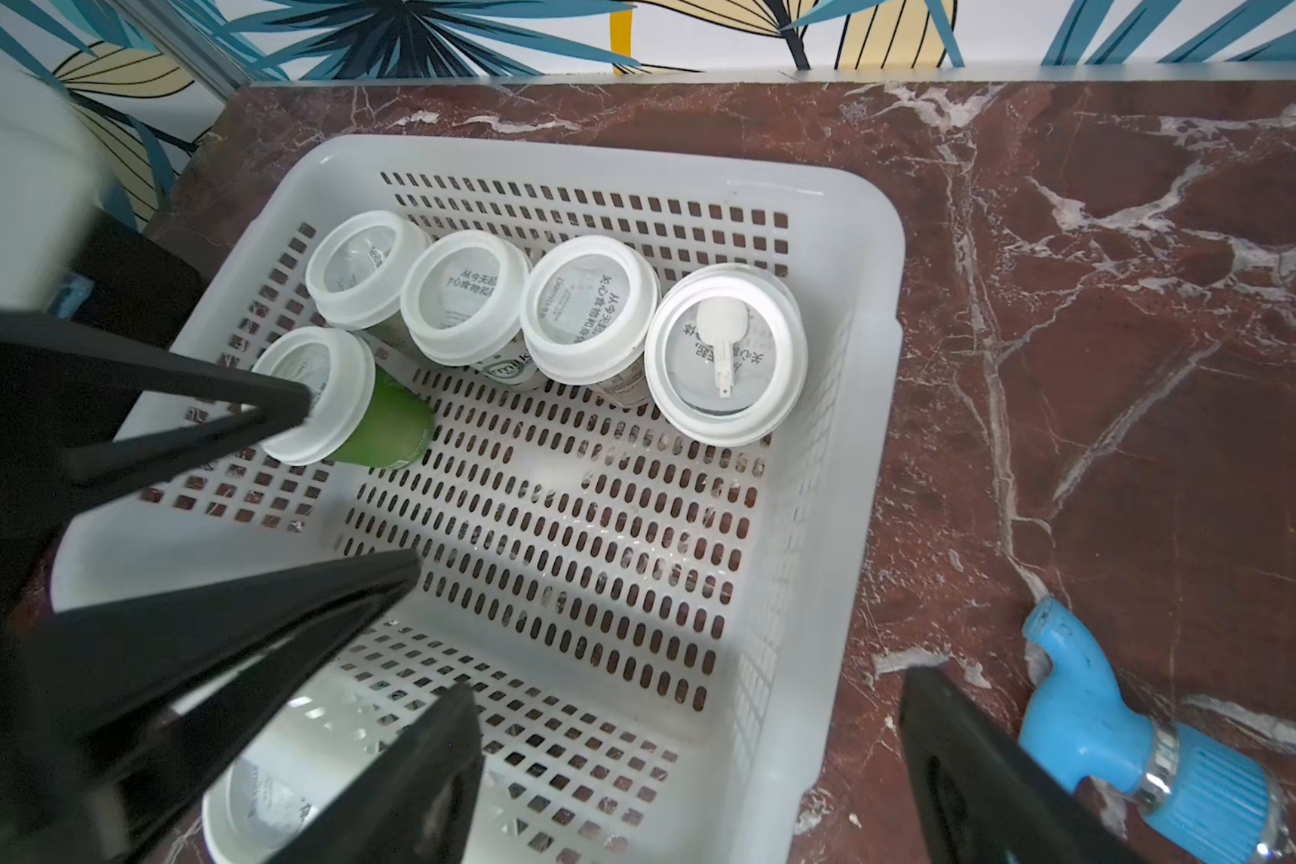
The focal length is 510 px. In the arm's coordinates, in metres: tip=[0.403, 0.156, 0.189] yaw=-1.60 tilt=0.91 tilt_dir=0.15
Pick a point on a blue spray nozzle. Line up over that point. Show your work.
Blue spray nozzle: pixel (1137, 733)
Going straight down, the gripper lands at: (751, 674)
Offset right in the image ≈ 0.139 m
Offset up in the image ≈ -0.017 m
Image right, in the arm's axes = (cos(yaw), sin(yaw)) = (cos(-1.60), sin(-1.60)) = (-0.029, -1.000)
Image up, in the arm's axes = (-sin(yaw), cos(yaw)) = (1.000, -0.029)
Move = offset right × image right + offset up × image up = 0.139 × (-0.029, -1.000) + (-0.017) × (1.000, -0.029) = (-0.021, -0.139) m
New position = tip + move = (0.403, 0.156) + (-0.021, -0.139) = (0.382, 0.017) m
Length of the move = √((-0.021)² + (-0.139)²) = 0.141 m
Lined up before moving (within 0.02 m)? 0.141 ≥ 0.02, so no
